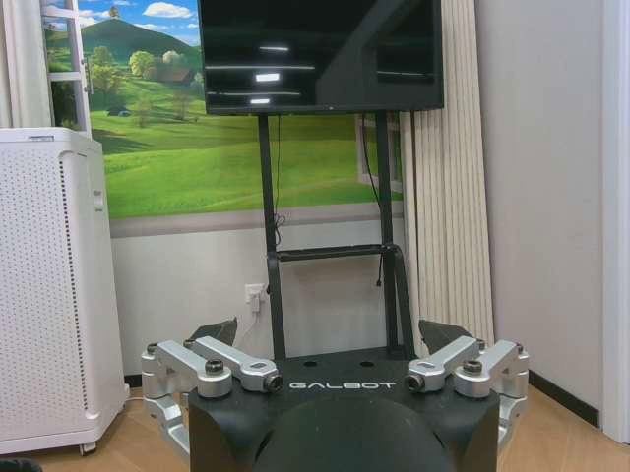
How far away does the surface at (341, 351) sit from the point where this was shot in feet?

6.0ft

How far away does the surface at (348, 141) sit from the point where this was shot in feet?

5.8ft

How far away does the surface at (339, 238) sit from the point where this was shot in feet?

5.9ft

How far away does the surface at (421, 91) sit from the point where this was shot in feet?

5.1ft

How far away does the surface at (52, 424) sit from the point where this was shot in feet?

3.9ft

